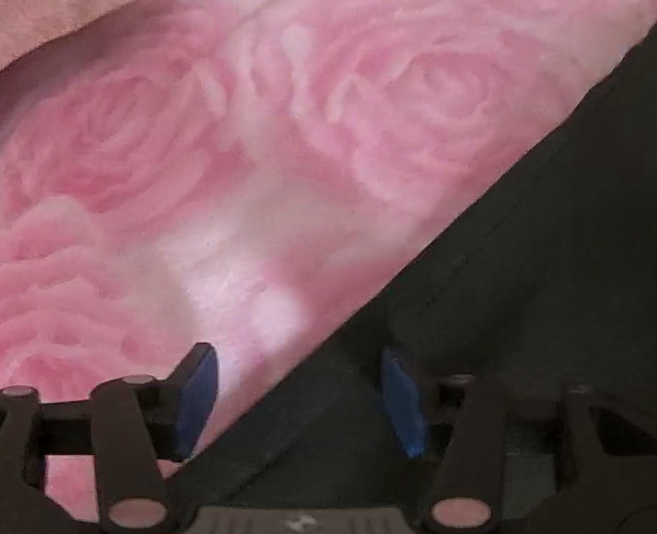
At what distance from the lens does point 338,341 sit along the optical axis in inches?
5.99

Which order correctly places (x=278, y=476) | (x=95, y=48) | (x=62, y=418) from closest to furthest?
(x=62, y=418) < (x=278, y=476) < (x=95, y=48)

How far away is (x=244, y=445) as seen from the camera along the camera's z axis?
14.4 cm

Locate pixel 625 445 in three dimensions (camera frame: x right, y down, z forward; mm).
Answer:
(50, 31, 81)

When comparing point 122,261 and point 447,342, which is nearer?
point 447,342

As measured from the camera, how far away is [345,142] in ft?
0.644

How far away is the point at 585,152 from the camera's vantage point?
171 millimetres

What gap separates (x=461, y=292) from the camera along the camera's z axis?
0.512ft

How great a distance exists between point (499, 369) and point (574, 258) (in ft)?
0.141

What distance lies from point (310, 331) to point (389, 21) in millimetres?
138

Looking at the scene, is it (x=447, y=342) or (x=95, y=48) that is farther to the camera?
(x=95, y=48)

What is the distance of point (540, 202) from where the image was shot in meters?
0.167

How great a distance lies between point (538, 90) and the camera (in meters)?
0.196

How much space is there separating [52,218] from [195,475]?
0.117 metres

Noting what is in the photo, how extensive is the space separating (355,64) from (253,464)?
15.4 centimetres

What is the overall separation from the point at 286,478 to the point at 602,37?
0.691ft

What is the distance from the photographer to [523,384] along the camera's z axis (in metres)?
0.143

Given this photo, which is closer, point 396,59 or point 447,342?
point 447,342

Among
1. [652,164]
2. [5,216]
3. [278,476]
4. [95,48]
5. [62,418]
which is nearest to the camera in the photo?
[62,418]

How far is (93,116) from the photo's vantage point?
0.705ft

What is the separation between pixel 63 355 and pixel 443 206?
13.8cm

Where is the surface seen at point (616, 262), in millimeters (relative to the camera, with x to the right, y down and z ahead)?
(88, 0, 154)

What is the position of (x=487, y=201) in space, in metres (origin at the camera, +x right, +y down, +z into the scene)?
(0.050, -0.020, 0.169)
